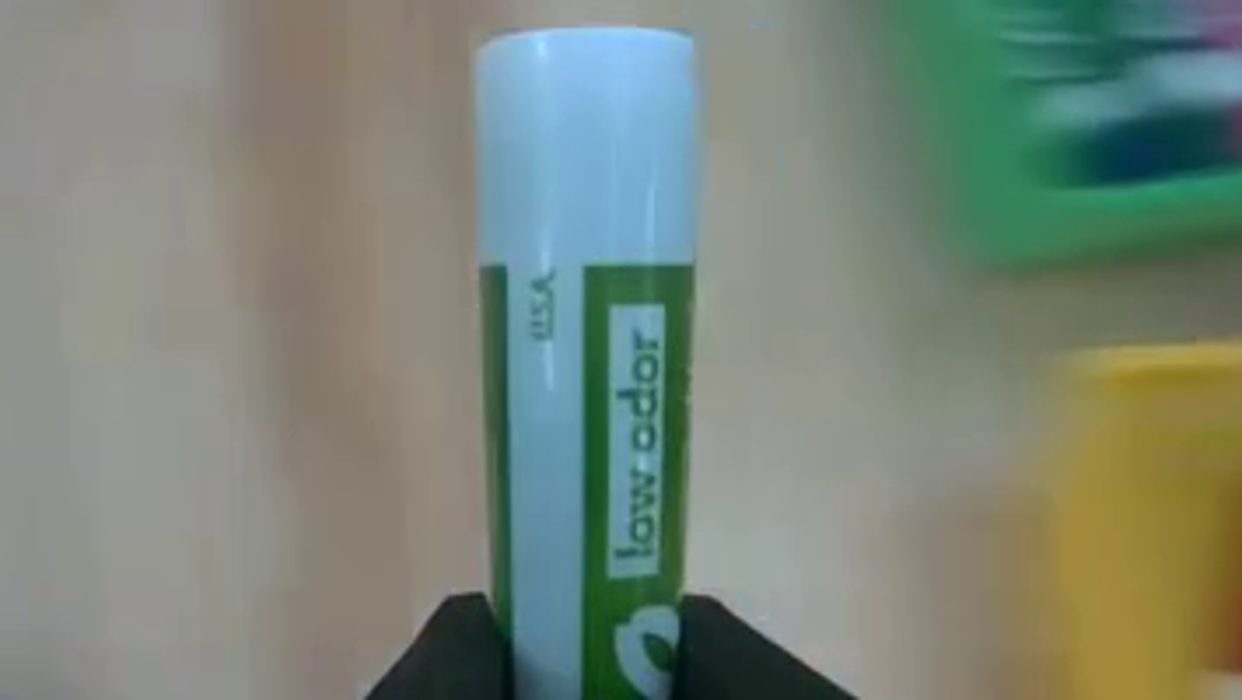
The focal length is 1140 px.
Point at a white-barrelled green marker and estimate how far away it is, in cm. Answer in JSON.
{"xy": [582, 509], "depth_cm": 8.5}
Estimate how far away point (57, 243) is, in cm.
27.3
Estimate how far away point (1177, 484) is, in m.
0.24
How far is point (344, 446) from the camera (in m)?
0.26
